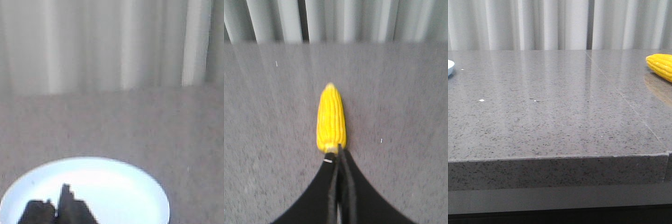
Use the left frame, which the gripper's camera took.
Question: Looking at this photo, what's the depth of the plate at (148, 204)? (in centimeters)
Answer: 50.6 cm

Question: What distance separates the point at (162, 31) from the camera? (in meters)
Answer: 0.774 m

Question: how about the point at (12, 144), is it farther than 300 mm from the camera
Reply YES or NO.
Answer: YES

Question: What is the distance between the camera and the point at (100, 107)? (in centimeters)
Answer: 73.3 cm

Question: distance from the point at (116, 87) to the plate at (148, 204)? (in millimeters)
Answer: 337 mm

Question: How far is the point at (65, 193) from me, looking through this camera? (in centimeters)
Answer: 12.7 cm

